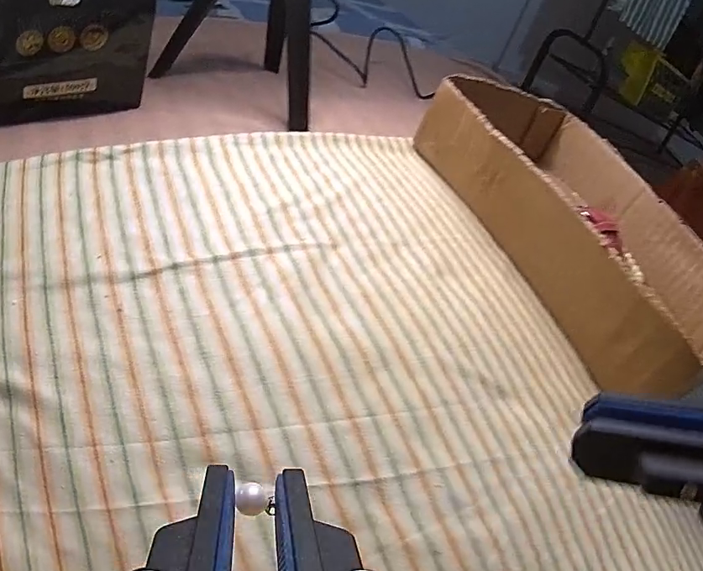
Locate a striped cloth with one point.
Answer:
[48, 325]

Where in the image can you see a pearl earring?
[249, 498]

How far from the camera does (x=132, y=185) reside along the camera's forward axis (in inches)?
9.58

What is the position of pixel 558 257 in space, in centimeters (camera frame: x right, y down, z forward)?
(11.9, -1.9, 28.0)

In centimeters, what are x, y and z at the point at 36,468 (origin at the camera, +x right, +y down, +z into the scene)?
(-9.7, 5.6, 13.2)

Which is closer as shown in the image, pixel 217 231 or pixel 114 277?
pixel 114 277

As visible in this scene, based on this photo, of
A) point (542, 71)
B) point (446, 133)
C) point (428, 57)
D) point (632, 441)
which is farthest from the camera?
point (542, 71)

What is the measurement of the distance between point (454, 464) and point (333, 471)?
0.053m

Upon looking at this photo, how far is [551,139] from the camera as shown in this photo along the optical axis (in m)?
0.451

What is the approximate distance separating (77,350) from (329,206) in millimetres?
162

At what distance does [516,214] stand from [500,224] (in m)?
0.017

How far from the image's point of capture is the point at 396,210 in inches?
12.17

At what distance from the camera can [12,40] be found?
230 millimetres

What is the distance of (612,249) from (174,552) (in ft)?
0.809

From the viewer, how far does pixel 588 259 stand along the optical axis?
0.260 metres

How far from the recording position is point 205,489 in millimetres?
101

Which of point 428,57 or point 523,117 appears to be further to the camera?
point 428,57

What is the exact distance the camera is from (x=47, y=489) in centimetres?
12.9

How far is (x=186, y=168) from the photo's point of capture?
0.268m
